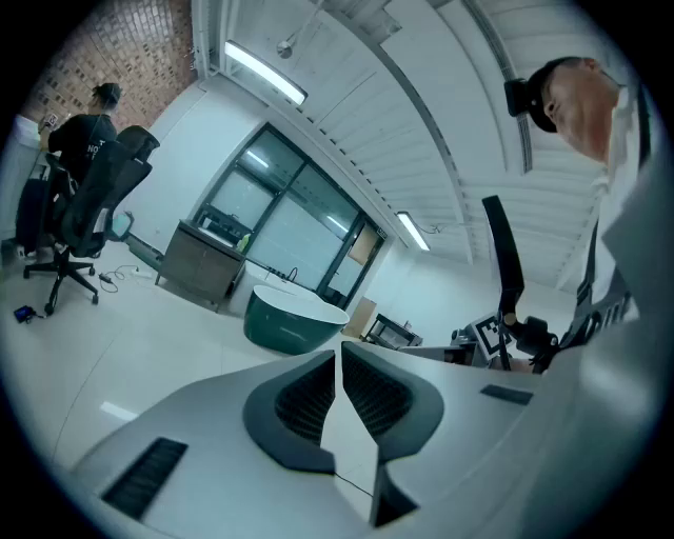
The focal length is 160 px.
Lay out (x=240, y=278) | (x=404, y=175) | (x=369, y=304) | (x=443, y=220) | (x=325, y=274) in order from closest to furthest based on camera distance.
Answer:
1. (x=240, y=278)
2. (x=404, y=175)
3. (x=443, y=220)
4. (x=325, y=274)
5. (x=369, y=304)

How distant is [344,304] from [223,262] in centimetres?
284.7

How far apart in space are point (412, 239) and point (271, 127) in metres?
3.873

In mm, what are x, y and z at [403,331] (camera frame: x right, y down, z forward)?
(1326, 1303, 2944)

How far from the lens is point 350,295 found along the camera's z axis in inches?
147.44

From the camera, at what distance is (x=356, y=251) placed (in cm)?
352.3

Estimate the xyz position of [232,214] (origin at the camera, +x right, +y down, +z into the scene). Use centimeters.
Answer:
(-161.7, -80.5, 209.8)

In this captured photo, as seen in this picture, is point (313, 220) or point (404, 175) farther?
point (313, 220)

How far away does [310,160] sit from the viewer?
2463 mm

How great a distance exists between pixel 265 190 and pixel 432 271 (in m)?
3.757

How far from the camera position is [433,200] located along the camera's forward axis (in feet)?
7.426

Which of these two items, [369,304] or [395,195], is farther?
[369,304]

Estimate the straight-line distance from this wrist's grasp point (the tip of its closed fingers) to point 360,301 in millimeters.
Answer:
3517

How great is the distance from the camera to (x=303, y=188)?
2601 mm

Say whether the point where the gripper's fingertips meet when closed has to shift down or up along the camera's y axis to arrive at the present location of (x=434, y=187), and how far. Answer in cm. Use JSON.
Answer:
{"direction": "up", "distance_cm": 123.1}

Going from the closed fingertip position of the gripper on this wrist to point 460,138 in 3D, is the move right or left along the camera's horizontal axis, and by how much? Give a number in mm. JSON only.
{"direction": "right", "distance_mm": 1054}

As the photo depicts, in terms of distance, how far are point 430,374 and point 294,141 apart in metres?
3.099

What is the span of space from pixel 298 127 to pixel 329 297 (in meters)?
3.200

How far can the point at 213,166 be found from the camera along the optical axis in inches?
60.03

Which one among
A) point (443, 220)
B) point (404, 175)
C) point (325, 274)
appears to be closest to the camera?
point (404, 175)

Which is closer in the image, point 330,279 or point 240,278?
point 240,278

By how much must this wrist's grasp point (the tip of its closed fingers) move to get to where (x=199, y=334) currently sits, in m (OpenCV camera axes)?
(-1.207, 0.532, 0.944)

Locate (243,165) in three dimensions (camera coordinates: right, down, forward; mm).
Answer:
(-1400, -1503, 1918)

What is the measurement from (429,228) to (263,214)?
318.6 cm

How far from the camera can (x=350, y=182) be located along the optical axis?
265.2 centimetres

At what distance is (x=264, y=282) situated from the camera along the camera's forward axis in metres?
1.859

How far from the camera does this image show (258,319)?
1452 mm
